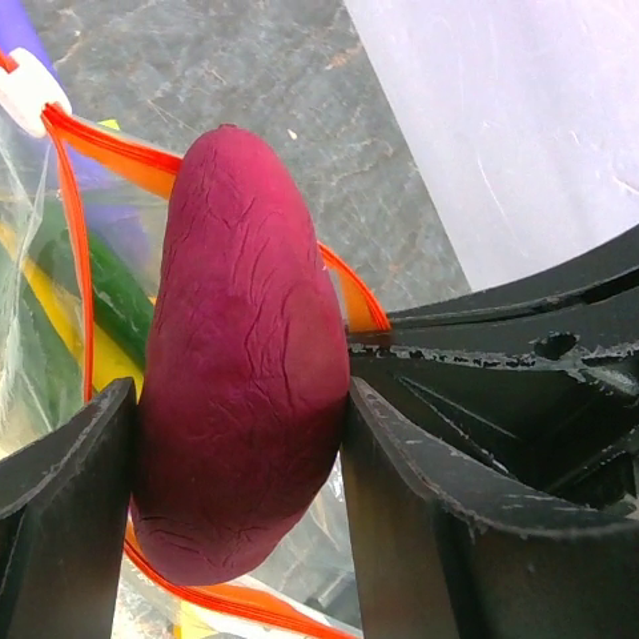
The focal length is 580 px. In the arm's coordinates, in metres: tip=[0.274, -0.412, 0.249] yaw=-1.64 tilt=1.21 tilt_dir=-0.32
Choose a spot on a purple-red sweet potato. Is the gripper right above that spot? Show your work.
Purple-red sweet potato: pixel (238, 346)
Going straight down, the gripper lands at: (239, 392)
Offset right in the picture ≈ -0.016 m
Offset up in the picture ≈ 0.006 m
Picture right, in the arm's axes = (cos(yaw), sin(yaw)) = (cos(-1.64), sin(-1.64)) = (-0.069, -0.998)
Picture up, in the arm's axes = (-sin(yaw), cos(yaw)) = (0.998, -0.069)
Move = offset right × picture right + offset up × picture up = -0.016 × (-0.069, -0.998) + 0.006 × (0.998, -0.069) = (0.007, 0.016) m
Target = tip + move = (0.274, -0.412) + (0.007, 0.016) = (0.281, -0.396) m
Distance to move = √(0.007² + 0.016²) = 0.017 m
Lined up (within 0.02 m)? 0.017 < 0.02, so yes
